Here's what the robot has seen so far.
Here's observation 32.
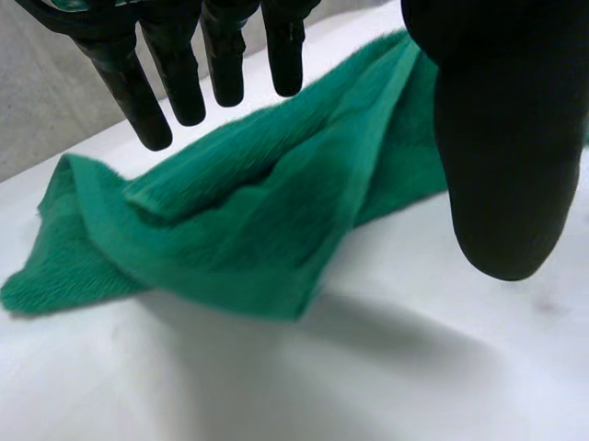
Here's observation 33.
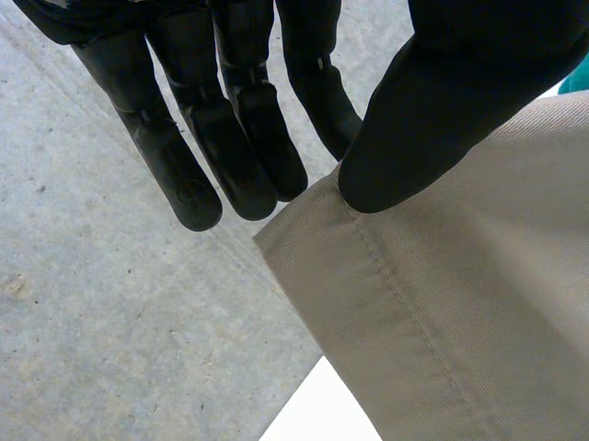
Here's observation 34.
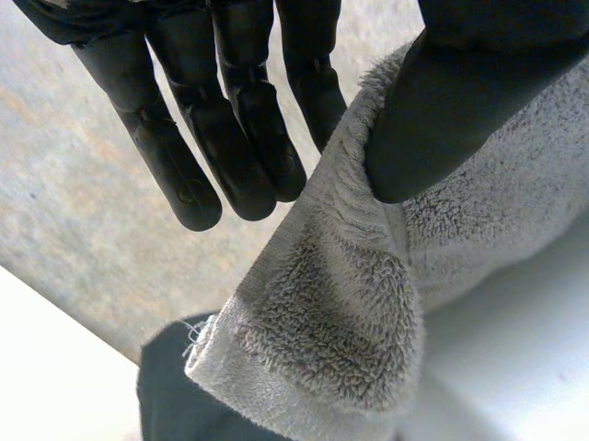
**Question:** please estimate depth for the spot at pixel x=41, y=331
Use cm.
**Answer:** 58.9 cm

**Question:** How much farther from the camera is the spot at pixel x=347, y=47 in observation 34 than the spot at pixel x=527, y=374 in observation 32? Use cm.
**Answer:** 57.5 cm

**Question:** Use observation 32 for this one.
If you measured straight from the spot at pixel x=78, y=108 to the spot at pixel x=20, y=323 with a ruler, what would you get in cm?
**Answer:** 48.8 cm

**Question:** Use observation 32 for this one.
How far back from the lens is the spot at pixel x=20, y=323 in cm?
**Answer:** 22.0 cm

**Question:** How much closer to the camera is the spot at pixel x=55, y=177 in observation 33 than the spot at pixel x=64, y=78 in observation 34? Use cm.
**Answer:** 8.3 cm

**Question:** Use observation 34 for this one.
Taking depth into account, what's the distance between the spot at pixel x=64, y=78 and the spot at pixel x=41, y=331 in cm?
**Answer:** 42.6 cm

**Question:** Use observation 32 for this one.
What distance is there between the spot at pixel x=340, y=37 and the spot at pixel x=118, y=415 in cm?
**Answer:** 63.5 cm

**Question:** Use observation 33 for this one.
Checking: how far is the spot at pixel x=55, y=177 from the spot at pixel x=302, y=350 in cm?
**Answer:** 46.3 cm

